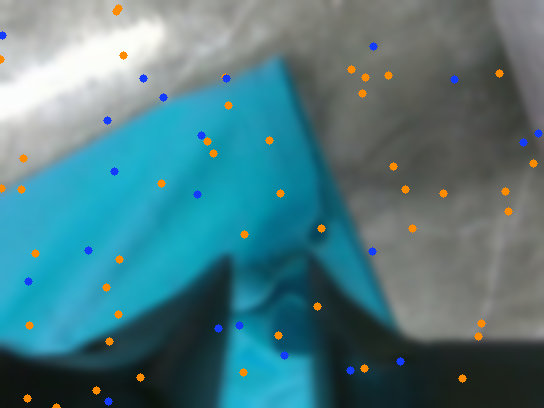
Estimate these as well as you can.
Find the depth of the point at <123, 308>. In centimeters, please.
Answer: 19.8
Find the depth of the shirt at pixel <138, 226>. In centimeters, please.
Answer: 18.3
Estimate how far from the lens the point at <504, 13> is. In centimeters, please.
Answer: 13.6
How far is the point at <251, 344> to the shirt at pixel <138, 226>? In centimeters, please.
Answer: 6.8
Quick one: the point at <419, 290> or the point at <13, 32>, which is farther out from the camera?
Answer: point at <419, 290>
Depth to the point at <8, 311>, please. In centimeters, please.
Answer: 20.2
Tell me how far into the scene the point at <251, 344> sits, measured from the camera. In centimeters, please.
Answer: 18.9
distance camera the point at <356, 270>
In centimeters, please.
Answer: 19.1
